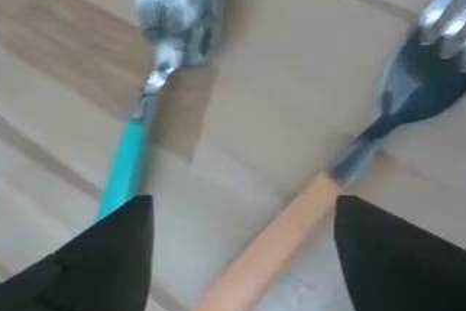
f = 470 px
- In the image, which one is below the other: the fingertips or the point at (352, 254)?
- The point at (352, 254)
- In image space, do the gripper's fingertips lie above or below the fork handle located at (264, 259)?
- Above
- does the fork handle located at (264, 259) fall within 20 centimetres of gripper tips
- Yes
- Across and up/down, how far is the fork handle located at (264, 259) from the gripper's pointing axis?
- 1.5 centimetres to the right and 5.6 centimetres down
